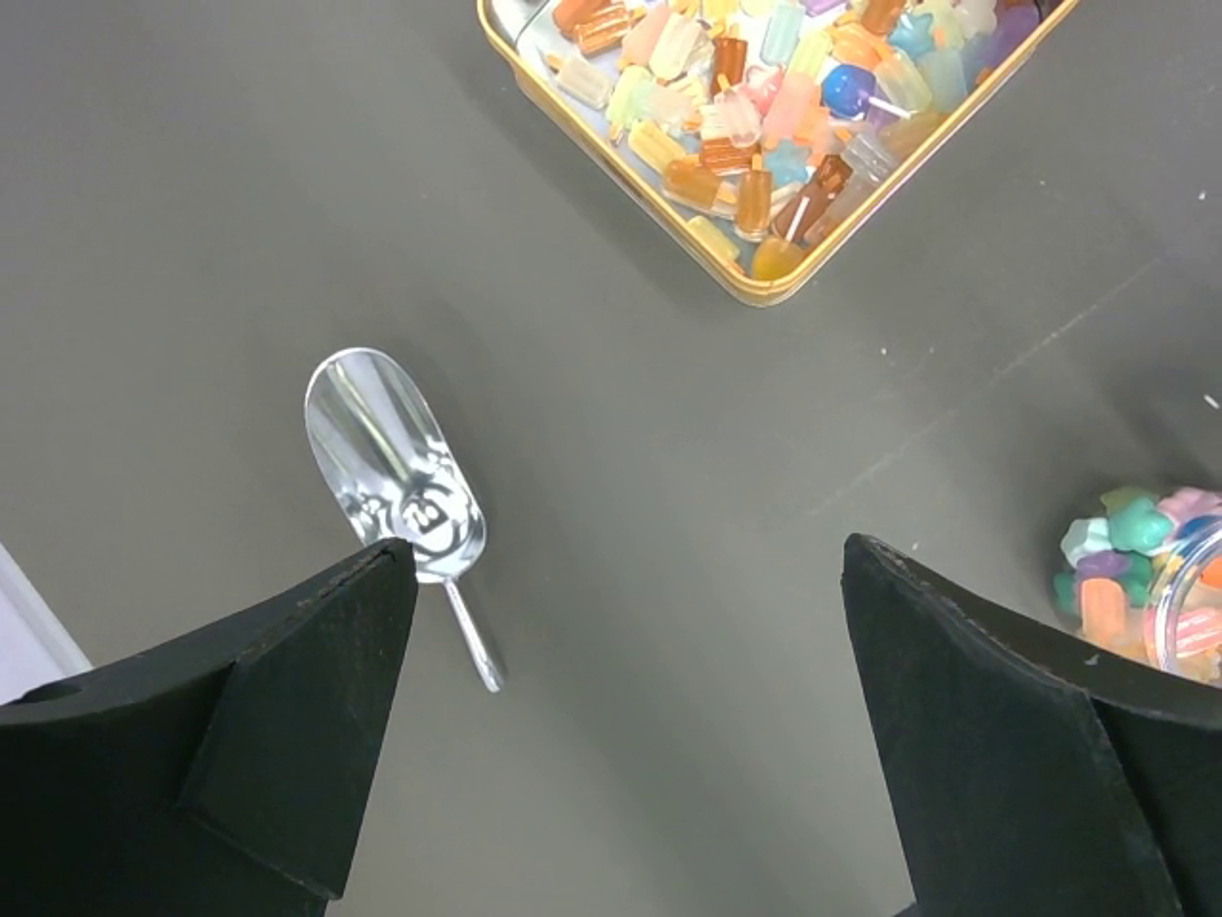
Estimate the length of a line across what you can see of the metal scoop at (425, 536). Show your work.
Physical span ≈ 18.4 cm
Edges: (331, 356), (502, 682)
Span in the image = √((502 - 331)² + (682 - 356)²) = 368 px
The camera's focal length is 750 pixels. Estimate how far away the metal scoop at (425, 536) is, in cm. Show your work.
Distance = focal length × physical span / span in the image = 750 × 18.4 / 368 = 37.5 cm
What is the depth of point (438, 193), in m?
0.375
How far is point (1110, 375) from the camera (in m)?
0.334
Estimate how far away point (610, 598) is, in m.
0.376
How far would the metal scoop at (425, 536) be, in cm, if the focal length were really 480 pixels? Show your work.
Distance = focal length × physical span / span in the image = 480 × 18.4 / 368 = 24.0 cm
